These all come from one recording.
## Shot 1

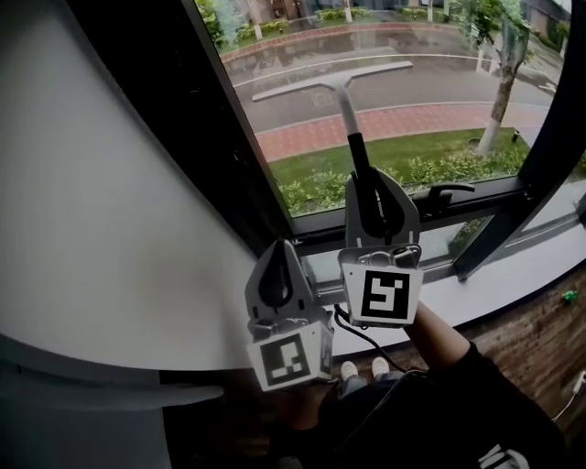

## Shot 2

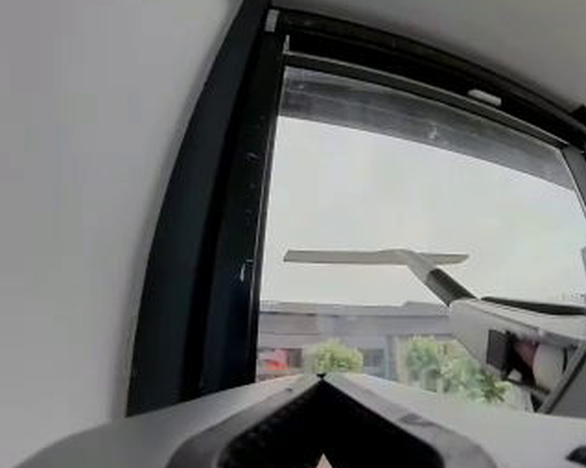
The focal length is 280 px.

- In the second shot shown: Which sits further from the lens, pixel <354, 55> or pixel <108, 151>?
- It would be pixel <354, 55>.
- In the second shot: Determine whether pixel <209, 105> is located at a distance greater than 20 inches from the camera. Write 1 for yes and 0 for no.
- 0
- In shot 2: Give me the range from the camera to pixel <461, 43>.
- Somewhere near 18.5 inches.
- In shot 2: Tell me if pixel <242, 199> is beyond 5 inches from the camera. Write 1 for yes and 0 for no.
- 1
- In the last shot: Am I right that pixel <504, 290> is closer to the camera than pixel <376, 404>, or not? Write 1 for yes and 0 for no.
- 0
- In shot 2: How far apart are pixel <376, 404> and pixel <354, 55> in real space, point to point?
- The distance is about 19.0 inches.
